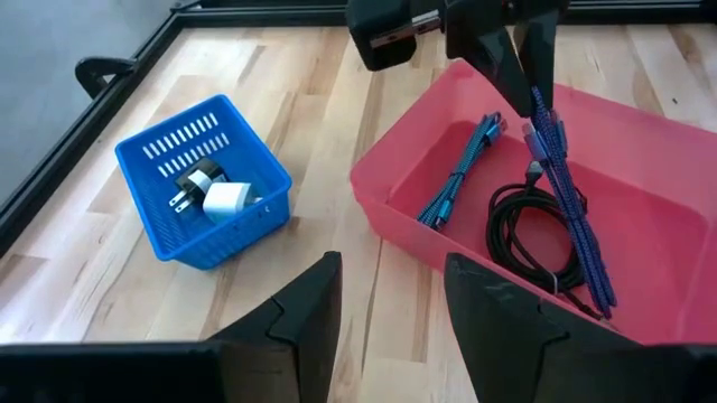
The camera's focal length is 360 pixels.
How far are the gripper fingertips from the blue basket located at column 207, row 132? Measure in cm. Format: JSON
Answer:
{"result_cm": 32.6}
